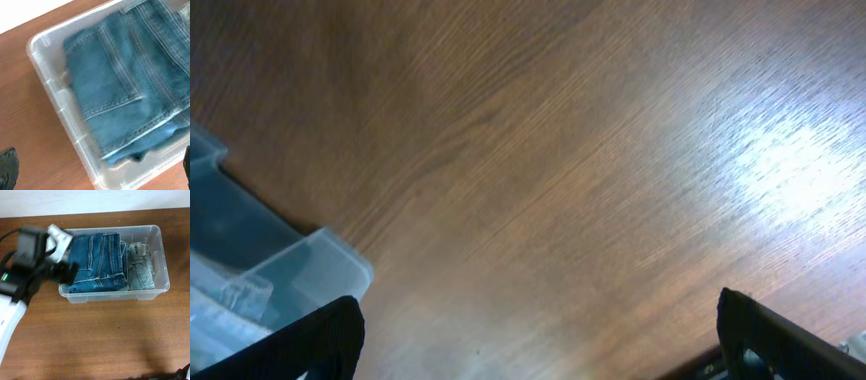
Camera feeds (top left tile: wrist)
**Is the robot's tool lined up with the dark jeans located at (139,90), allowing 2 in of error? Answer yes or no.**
no

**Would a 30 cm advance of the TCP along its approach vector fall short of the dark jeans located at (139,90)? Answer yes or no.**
no

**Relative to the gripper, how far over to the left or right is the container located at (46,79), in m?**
left 0.087 m

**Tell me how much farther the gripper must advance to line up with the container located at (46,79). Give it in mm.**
roughly 179 mm

